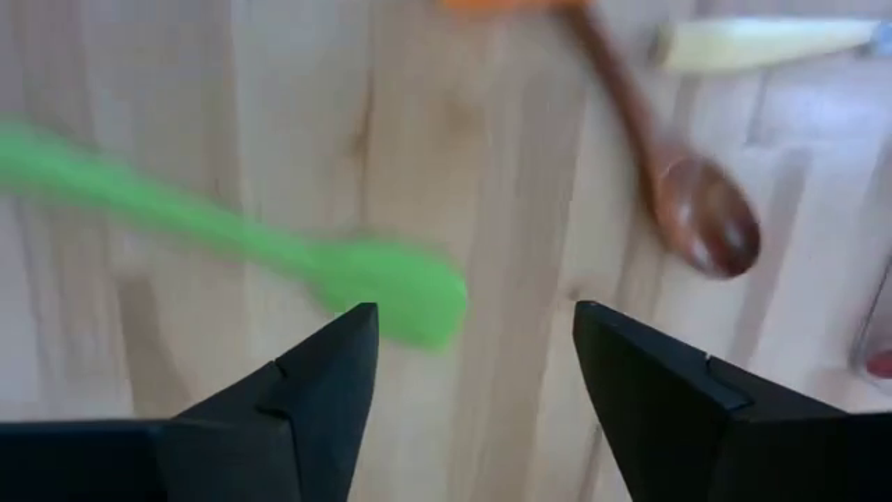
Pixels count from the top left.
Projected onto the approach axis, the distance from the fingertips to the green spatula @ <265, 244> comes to 66mm.
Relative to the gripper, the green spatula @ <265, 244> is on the left.
